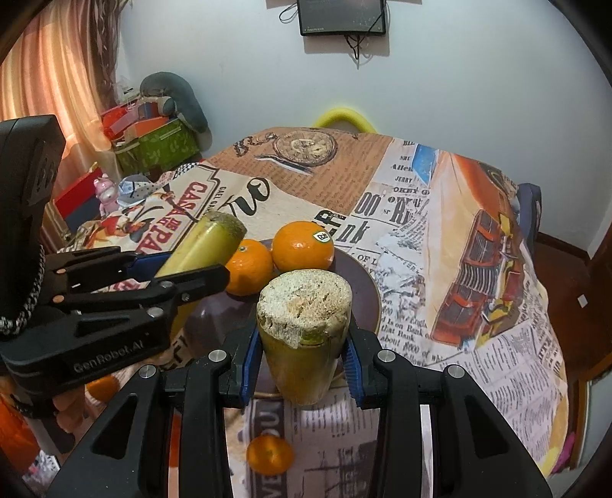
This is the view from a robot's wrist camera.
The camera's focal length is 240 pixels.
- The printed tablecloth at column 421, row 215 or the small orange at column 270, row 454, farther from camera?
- The printed tablecloth
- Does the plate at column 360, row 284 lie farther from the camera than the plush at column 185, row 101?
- Nope
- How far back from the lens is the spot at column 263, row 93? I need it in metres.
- ~1.070 m
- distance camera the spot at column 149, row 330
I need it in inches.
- ~2.9 in
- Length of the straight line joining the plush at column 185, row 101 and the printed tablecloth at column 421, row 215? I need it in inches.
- ~57.0 in
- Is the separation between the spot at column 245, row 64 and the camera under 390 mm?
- Nope
